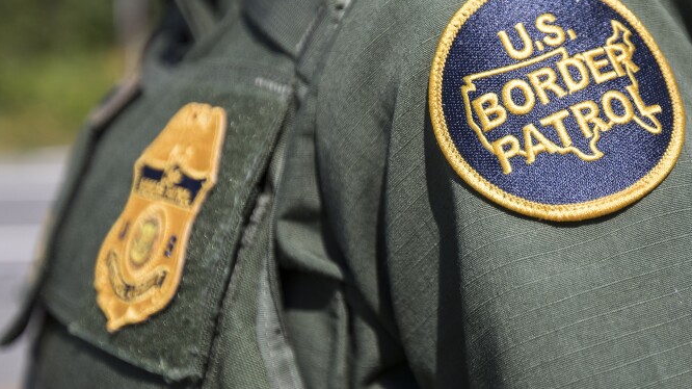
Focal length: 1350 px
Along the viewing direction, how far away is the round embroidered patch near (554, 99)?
0.445 metres.

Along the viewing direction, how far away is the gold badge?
0.521 metres.

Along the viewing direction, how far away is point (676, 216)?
0.439 metres.

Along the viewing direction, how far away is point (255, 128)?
0.508 metres.

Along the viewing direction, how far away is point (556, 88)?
0.446 metres.

